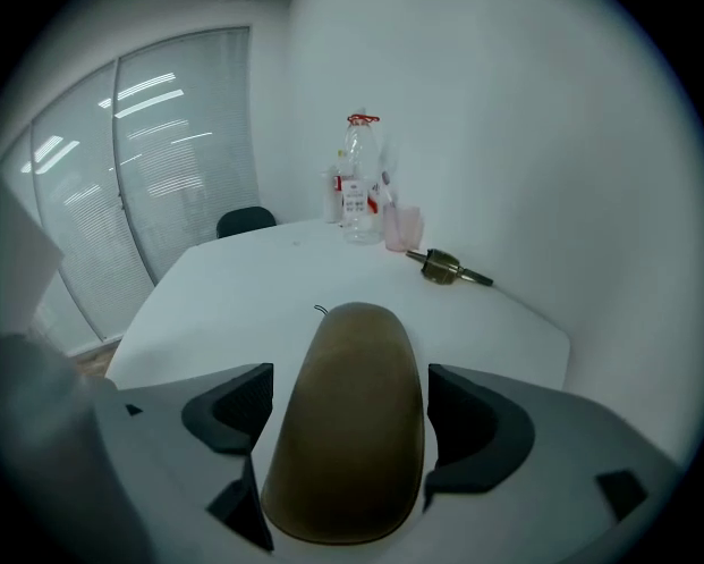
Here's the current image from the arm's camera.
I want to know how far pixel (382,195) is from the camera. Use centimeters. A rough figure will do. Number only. 36
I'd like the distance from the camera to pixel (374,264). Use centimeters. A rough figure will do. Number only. 33
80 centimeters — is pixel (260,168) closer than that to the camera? no
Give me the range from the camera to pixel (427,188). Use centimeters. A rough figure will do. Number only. 31
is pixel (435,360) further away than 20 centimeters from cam no
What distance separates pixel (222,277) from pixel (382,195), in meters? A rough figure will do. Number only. 0.39
